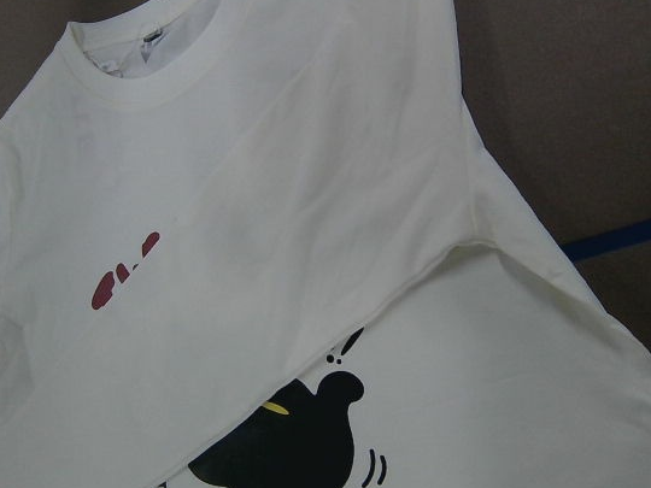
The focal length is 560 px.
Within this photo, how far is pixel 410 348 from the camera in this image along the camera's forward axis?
1.050 ft

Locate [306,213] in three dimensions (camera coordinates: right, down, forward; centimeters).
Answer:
(-1.2, -1.9, 35.4)

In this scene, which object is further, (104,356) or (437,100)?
(104,356)

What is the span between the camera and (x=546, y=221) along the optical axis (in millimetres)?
297

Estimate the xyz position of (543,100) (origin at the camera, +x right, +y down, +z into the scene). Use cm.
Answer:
(11.7, -7.7, 30.2)

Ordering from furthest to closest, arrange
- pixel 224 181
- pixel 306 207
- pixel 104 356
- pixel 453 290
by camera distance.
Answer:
pixel 104 356 → pixel 224 181 → pixel 306 207 → pixel 453 290

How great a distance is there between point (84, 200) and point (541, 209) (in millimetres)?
337

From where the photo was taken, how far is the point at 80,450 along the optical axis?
0.418 metres

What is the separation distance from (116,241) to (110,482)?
0.578 feet

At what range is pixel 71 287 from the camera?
0.436m

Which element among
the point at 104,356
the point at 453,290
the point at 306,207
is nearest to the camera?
the point at 453,290

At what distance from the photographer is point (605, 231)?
285mm

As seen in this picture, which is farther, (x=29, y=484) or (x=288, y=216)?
(x=29, y=484)

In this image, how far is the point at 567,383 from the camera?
0.285 meters

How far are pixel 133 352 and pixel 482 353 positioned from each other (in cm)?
24.7

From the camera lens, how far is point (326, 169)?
13.84 inches

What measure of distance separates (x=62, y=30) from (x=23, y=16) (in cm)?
5.7

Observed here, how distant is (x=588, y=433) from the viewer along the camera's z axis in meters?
0.280

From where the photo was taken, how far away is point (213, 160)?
0.389 metres

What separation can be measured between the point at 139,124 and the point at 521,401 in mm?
325

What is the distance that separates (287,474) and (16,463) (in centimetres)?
25.1

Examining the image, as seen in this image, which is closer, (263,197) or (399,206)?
(399,206)

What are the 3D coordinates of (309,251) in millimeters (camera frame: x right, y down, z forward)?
(-10, 5, 351)
